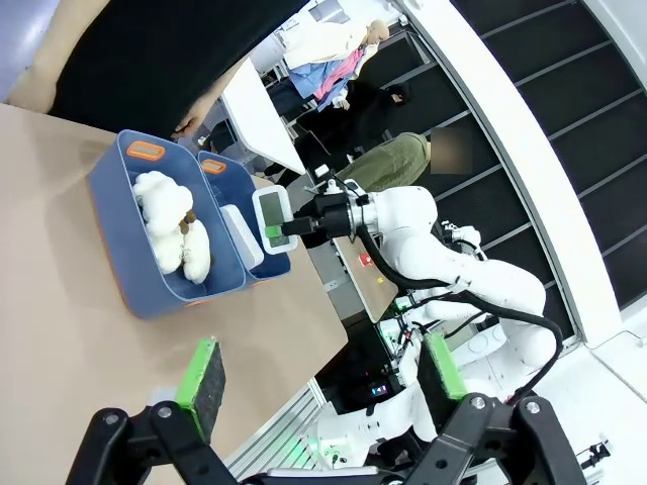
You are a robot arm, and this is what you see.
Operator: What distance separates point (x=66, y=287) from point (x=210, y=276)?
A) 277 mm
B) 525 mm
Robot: A)
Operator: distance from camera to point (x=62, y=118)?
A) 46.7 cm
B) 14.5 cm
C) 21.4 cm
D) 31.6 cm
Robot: A)
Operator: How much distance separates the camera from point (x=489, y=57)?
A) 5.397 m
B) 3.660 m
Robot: B)
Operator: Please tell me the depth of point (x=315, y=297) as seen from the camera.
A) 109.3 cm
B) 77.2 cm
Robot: A)
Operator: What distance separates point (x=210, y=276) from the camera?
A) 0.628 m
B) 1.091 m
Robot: A)
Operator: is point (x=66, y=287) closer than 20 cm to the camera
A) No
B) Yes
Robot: A)
